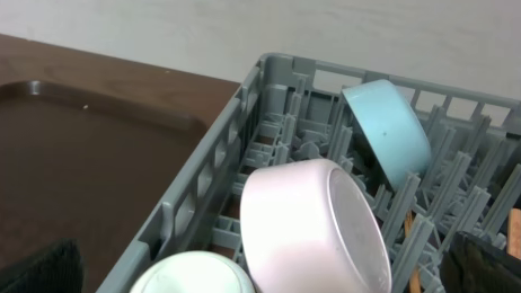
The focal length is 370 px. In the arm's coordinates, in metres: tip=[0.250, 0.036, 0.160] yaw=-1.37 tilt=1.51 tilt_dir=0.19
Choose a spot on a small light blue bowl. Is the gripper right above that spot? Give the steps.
Small light blue bowl: pixel (387, 118)
Spot straight below the gripper: below the picture
Gap right in the picture: about 0.124 m
Gap up in the picture: about 0.232 m
Picture right, in the arm's axes = (cos(yaw), sin(yaw)) = (cos(-1.37), sin(-1.37)) = (0.199, -0.980)
Picture up, in the arm's axes = (-sin(yaw), cos(yaw)) = (0.980, 0.199)
Move = gap right * picture right + gap up * picture up = 0.124 * (0.199, -0.980) + 0.232 * (0.980, 0.199) = (0.252, -0.075) m
Goal = tip + move = (0.250, 0.036) + (0.252, -0.075) = (0.502, -0.039) m
Length of the move = sqrt(0.252^2 + (-0.075)^2) = 0.263 m
Lined up (within 0.02 m)? 0.263 >= 0.02, so no
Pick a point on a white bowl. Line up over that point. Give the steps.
White bowl: pixel (317, 257)
Spot straight below the gripper: below the picture
Gap right in the picture: about 0.038 m
Gap up in the picture: about 0.070 m
Picture right, in the arm's axes = (cos(yaw), sin(yaw)) = (cos(-1.37), sin(-1.37)) = (0.199, -0.980)
Picture up, in the arm's axes = (-sin(yaw), cos(yaw)) = (0.980, 0.199)
Move = gap right * picture right + gap up * picture up = 0.038 * (0.199, -0.980) + 0.070 * (0.980, 0.199) = (0.076, -0.023) m
Goal = tip + move = (0.250, 0.036) + (0.076, -0.023) = (0.326, 0.013) m
Length of the move = sqrt(0.076^2 + (-0.023)^2) = 0.079 m
Lined up to begin with (within 0.02 m)? 0.079 >= 0.02, so no
